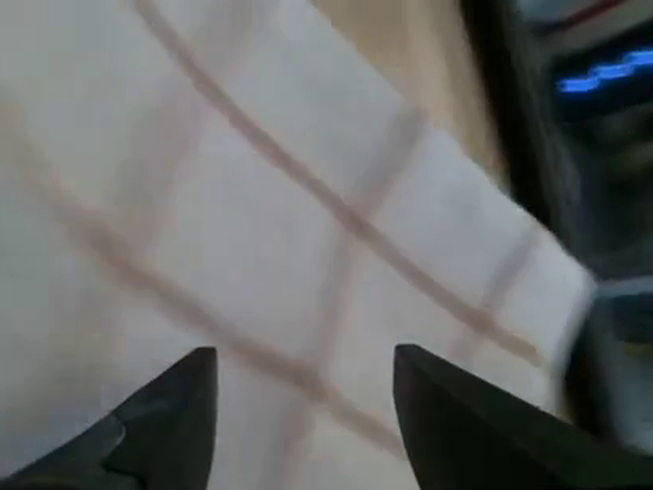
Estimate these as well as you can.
Determine the left-right offset of the cloth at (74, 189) from the fingertips. (in cm) Just the number. Positive means right.
-5.4
In this picture, how far from the camera is the cloth? (in cm) Just the number.
12.6
